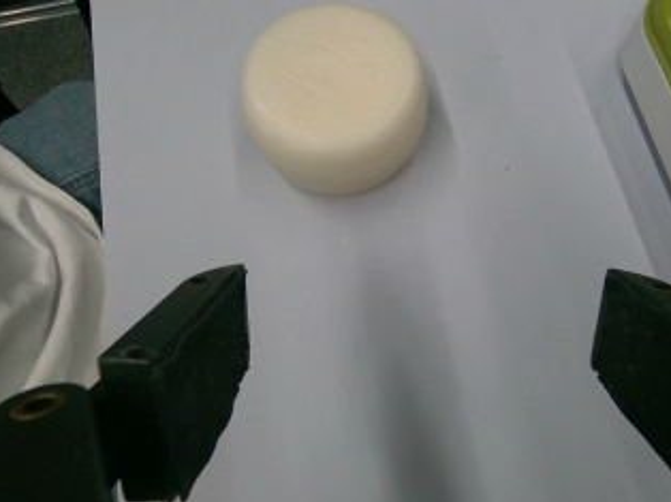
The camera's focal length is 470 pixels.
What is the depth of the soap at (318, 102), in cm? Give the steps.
Real span ≈ 6.2 cm
Endpoints: (244, 112), (426, 89)
Span in pixels = √((426 − 244)² + (112 − 89)²) = 183 px
Depth = focal length × real span ÷ span in pixels = 470 × 6.2 ÷ 183 = 15.9 cm
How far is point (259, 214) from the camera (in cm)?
18.1
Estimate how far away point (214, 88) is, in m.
0.20
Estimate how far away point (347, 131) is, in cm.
14.9
